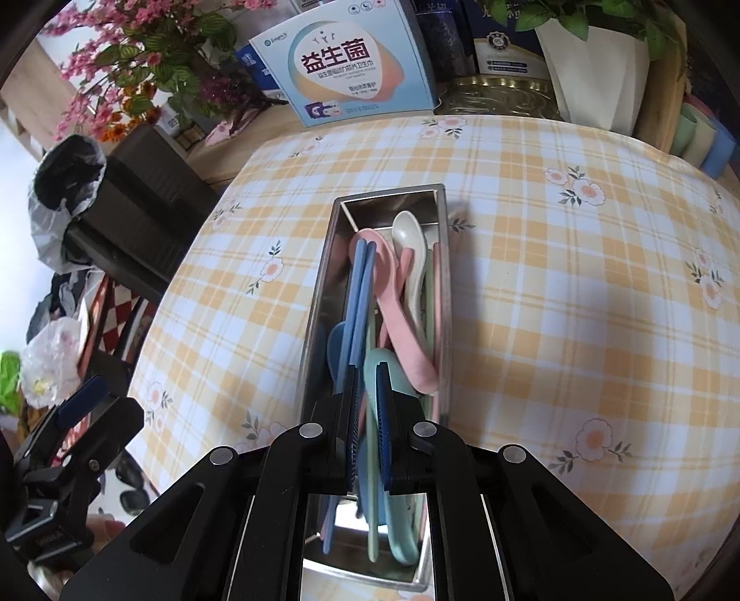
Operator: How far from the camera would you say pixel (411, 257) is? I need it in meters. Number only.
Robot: 0.220
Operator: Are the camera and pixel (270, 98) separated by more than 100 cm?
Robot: No.
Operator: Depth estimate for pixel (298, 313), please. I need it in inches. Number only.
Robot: 10.1
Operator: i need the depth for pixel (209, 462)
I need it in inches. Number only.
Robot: 2.4
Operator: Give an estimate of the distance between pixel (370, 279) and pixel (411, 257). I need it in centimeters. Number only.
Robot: 4.0
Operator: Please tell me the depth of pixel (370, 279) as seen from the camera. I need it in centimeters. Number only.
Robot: 20.8
